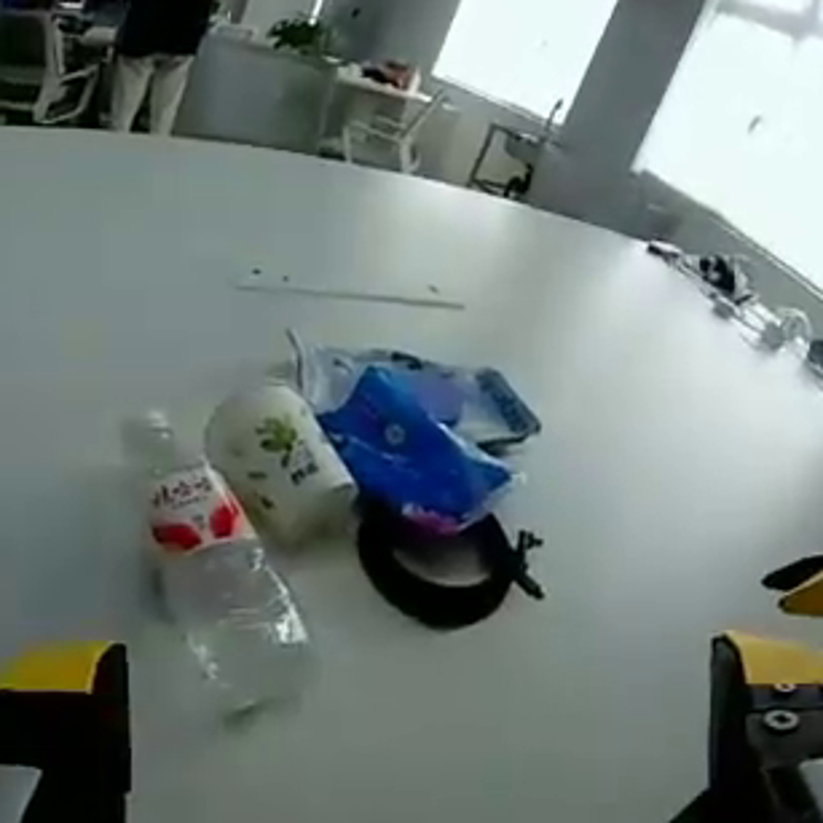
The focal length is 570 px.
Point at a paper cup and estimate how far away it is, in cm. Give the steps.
Location: (269, 443)
Edge pixels: (235, 396), (320, 529)
Size in the image = sqrt((320 - 235)^2 + (529 - 396)^2) = 158 px
Actual size ≈ 9.4 cm
Distance from the camera = focal length * actual size / size in the image = 570 * 9.4 / 158 = 33.9 cm
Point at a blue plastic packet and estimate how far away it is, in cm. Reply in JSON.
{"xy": [411, 465], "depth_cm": 38.0}
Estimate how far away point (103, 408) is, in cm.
35.6
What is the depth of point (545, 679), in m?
0.31
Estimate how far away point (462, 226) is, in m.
1.01
